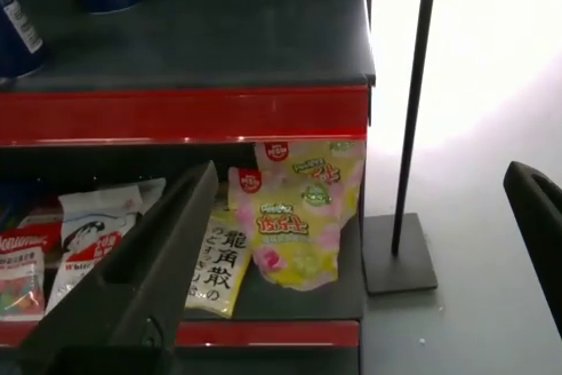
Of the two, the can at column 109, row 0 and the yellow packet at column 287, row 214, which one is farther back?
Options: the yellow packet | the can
the yellow packet
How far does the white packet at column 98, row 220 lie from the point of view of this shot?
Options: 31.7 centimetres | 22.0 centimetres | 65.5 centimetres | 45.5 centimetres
65.5 centimetres
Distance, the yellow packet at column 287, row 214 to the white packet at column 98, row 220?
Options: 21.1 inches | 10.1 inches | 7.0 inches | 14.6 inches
14.6 inches
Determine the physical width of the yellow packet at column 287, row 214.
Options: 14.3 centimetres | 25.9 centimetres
14.3 centimetres
